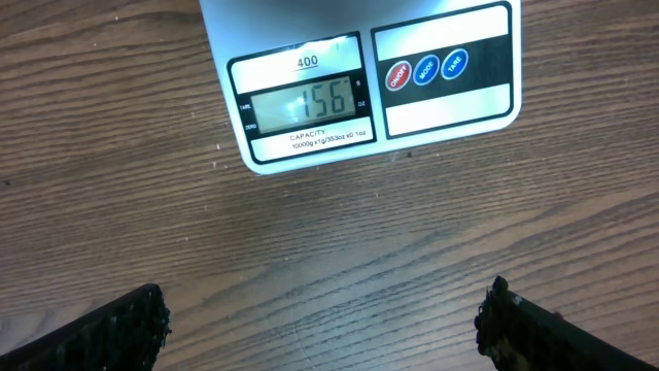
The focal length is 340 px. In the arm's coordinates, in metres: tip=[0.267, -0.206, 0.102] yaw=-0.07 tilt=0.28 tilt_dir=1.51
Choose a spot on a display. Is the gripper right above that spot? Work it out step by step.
Display: pixel (305, 104)
Going straight down, the gripper lands at: (330, 209)
Error right in the picture ~ -0.014 m
Error up in the picture ~ 0.061 m
Picture right, in the arm's axes = (cos(yaw), sin(yaw)) = (cos(-0.07), sin(-0.07)) = (0.998, -0.070)
Picture up, in the arm's axes = (-sin(yaw), cos(yaw)) = (0.070, 0.998)
Move = error right * picture right + error up * picture up = -0.014 * (0.998, -0.070) + 0.061 * (0.070, 0.998) = (-0.010, 0.062) m
Target = tip + move = (0.267, -0.206) + (-0.010, 0.062) = (0.257, -0.144) m
Length of the move = sqrt((-0.010)**2 + 0.062**2) = 0.063 m
Lined up (within 0.02 m)? 0.063 >= 0.02, so no
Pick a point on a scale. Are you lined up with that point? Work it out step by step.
Scale: pixel (360, 77)
Going straight down, the gripper lands at: (330, 209)
Error right in the picture ~ 0.014 m
Error up in the picture ~ 0.074 m
Picture right, in the arm's axes = (cos(yaw), sin(yaw)) = (cos(-0.07), sin(-0.07)) = (0.998, -0.070)
Picture up, in the arm's axes = (-sin(yaw), cos(yaw)) = (0.070, 0.998)
Move = error right * picture right + error up * picture up = 0.014 * (0.998, -0.070) + 0.074 * (0.070, 0.998) = (0.019, 0.073) m
Target = tip + move = (0.267, -0.206) + (0.019, 0.073) = (0.286, -0.133) m
Length of the move = sqrt(0.019**2 + 0.073**2) = 0.075 m
Lined up (within 0.02 m)? 0.075 >= 0.02, so no
